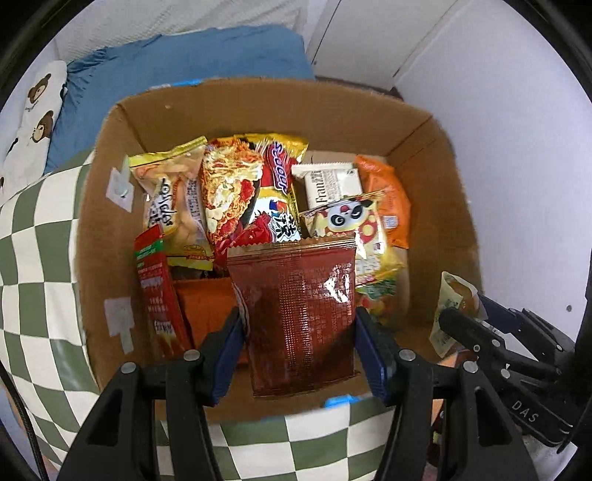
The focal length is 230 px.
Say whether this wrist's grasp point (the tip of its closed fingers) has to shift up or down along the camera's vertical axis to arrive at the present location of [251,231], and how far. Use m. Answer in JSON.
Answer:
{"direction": "up", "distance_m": 0.049}

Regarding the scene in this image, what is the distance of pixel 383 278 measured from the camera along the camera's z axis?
221 millimetres

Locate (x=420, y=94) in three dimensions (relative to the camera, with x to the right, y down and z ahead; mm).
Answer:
(1017, -1279, 1322)

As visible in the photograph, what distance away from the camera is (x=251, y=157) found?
0.20 m

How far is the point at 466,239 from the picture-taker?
187 mm

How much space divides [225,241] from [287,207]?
0.211 feet

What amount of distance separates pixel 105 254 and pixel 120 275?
0.090 ft

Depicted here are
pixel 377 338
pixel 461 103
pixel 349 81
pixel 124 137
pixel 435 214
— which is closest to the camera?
pixel 377 338

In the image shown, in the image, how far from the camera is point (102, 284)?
5.00 inches

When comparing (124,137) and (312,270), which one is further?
(124,137)

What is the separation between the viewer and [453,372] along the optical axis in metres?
0.06

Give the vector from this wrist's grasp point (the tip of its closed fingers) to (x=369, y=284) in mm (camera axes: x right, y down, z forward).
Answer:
(71, -2, 80)

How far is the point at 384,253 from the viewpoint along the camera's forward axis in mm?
189

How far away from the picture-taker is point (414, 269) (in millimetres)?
260

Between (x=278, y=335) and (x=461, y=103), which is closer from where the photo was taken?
(x=278, y=335)

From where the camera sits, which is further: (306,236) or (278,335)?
(306,236)

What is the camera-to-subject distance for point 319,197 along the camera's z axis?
0.732 ft

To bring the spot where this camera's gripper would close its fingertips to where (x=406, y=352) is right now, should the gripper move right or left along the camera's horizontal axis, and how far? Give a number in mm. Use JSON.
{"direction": "right", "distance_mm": 43}

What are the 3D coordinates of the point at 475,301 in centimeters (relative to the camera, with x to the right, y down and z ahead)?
(15.2, 4.3, 14.5)

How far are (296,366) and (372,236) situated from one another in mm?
130

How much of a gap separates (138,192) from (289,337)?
0.696 feet

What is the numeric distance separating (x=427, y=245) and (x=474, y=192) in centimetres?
149.9

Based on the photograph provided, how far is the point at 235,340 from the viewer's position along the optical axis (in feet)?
0.30

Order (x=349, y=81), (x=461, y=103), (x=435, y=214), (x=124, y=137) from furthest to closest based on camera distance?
(x=349, y=81) > (x=461, y=103) > (x=435, y=214) > (x=124, y=137)

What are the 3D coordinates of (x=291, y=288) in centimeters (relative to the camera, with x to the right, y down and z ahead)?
(-0.2, 1.6, 9.4)

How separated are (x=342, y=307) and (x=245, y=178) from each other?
151 mm

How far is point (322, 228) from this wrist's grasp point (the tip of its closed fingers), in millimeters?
92
